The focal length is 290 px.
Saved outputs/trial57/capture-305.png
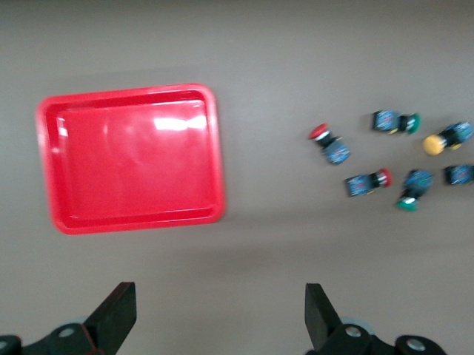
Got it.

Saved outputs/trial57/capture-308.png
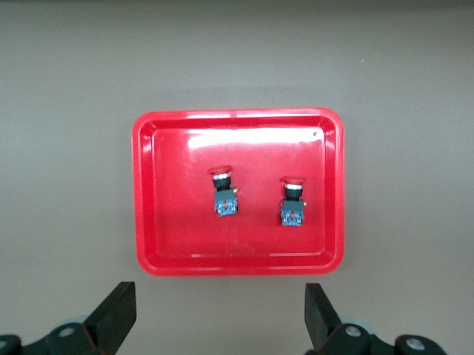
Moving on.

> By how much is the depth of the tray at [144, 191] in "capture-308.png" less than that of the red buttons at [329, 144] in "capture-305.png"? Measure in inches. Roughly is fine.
3 in.
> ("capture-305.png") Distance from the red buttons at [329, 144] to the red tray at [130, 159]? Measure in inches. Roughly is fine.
15 in.
